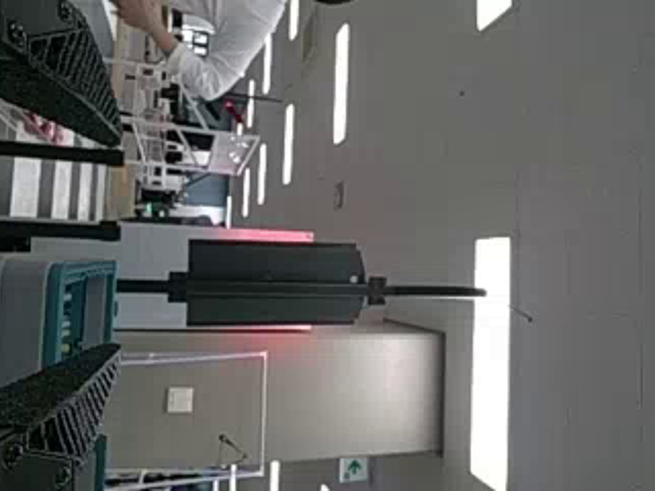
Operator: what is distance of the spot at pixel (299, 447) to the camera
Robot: 2.41 metres.
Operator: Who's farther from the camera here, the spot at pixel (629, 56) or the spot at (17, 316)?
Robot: The spot at pixel (629, 56).
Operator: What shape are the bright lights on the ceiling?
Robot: Long, thin rectangles
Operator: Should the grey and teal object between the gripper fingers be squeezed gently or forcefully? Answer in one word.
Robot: Gently
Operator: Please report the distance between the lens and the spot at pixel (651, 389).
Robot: 1.59 metres.
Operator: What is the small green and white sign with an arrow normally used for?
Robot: It shows people the way to an exit.
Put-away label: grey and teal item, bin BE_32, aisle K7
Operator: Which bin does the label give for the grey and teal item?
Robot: The label gives bin BE_32.
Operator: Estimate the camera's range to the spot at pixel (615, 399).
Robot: 1.70 metres.
